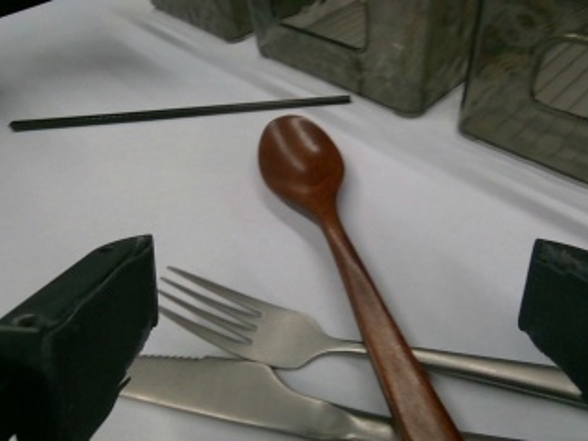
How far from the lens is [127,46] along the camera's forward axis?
0.36 metres

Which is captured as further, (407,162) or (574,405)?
(407,162)

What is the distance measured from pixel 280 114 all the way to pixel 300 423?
0.18 metres

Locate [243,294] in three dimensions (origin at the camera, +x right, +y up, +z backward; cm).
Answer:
(-2.1, -3.1, -16.4)

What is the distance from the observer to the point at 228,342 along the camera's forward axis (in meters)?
0.15

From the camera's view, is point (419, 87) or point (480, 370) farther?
point (419, 87)

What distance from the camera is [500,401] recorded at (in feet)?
0.41

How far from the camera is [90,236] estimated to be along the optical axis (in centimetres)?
20.2

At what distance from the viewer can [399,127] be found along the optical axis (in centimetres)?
22.4

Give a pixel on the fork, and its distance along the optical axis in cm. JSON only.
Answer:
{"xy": [276, 335], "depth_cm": 15.0}

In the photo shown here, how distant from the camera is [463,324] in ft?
0.47

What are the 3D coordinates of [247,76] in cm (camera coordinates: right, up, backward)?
(-3.4, 10.5, -29.0)

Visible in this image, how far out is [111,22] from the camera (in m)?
0.41

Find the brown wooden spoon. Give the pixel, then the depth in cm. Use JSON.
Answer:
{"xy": [322, 197], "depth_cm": 17.7}

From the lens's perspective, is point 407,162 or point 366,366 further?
point 407,162

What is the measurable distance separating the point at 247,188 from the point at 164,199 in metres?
0.04

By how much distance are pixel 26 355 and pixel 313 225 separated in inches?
5.42

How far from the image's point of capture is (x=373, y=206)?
0.613 ft

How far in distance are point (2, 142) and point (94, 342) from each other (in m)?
0.28
